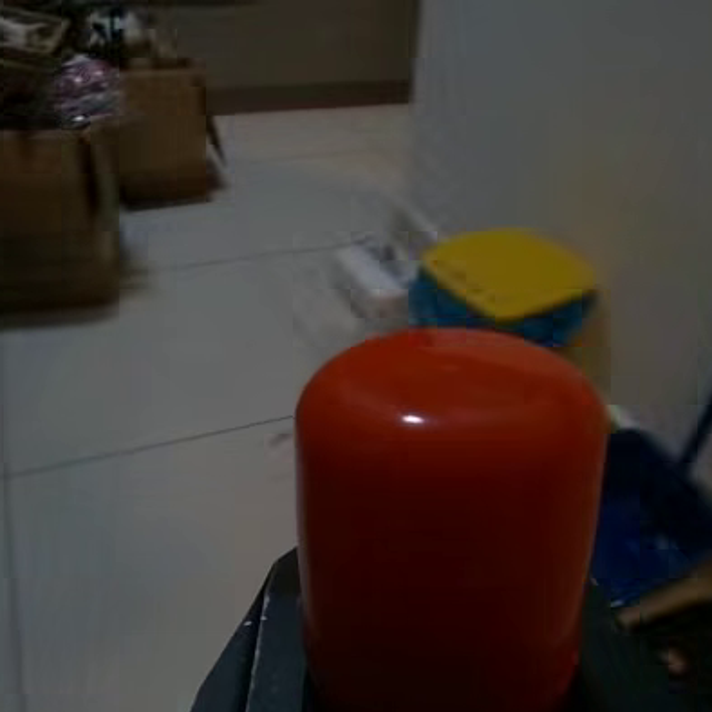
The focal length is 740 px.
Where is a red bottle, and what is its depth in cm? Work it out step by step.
Position in the image: (449, 640)
Edge pixels: (300, 554), (590, 554)
Apparent size = 590 - 300 = 290 px
Physical size: about 2.6 cm
Distance = focal length * physical size / apparent size = 740 * 2.6 / 290 = 6.6 cm
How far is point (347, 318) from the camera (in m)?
1.468
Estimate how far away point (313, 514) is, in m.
0.065
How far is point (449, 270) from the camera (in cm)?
110.3
